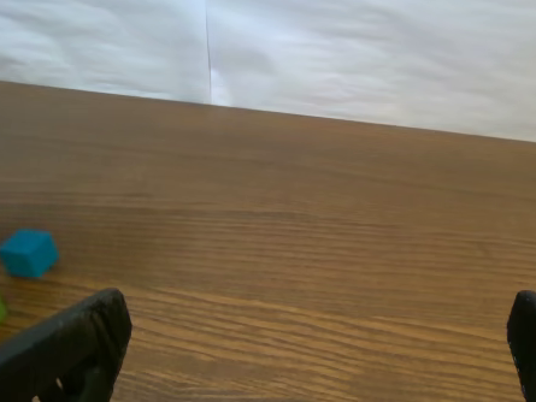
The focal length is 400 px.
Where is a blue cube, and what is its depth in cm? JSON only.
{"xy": [27, 253], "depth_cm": 30.5}
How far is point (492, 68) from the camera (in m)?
0.572
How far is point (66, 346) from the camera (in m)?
0.078
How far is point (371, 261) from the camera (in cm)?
36.3
